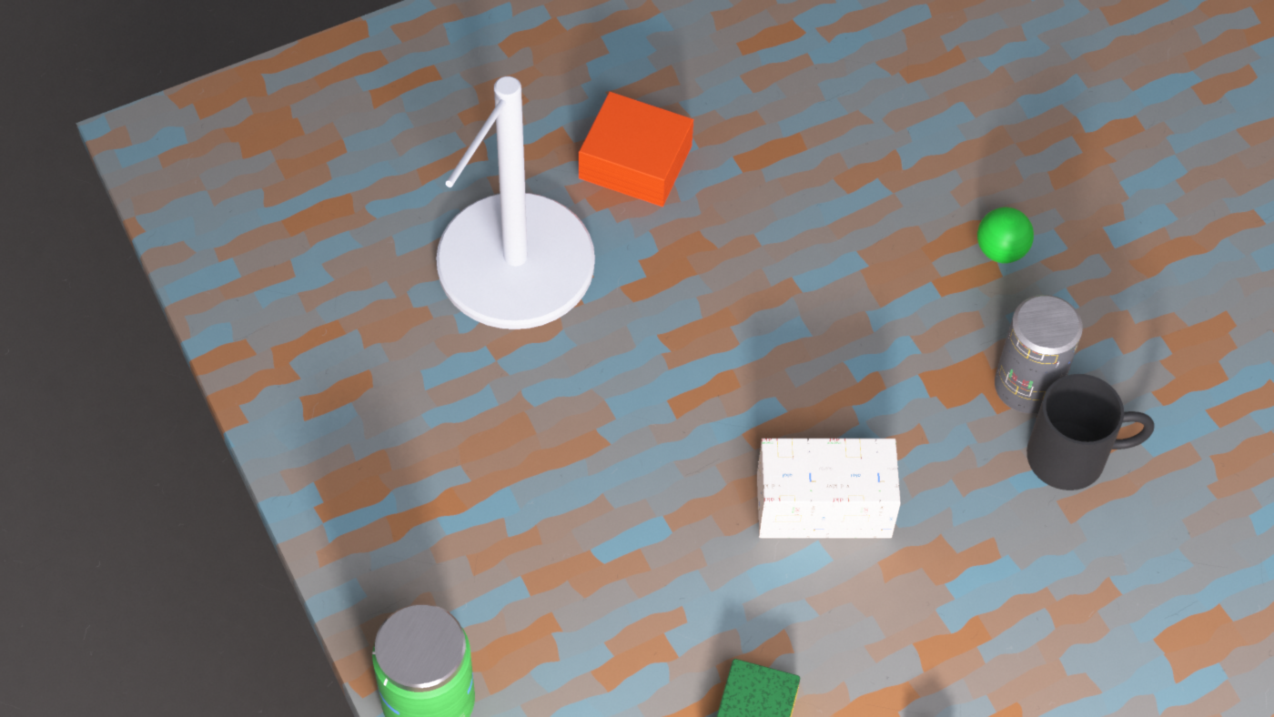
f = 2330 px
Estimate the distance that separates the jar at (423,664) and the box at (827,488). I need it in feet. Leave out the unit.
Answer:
1.4
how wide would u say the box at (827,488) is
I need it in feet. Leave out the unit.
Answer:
0.4
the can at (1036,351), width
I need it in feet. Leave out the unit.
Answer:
0.2
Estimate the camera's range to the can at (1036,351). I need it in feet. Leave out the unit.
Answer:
7.2
